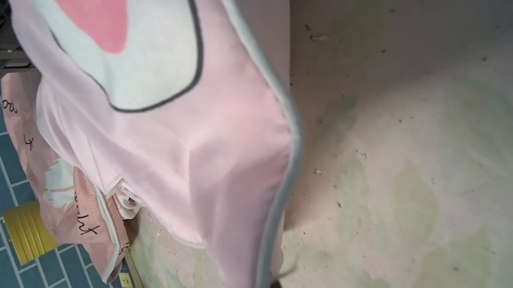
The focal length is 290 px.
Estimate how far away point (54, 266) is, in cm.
70.7
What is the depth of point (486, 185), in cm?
12.7
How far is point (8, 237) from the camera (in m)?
0.67
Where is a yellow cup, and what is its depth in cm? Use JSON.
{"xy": [34, 242], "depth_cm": 58.0}
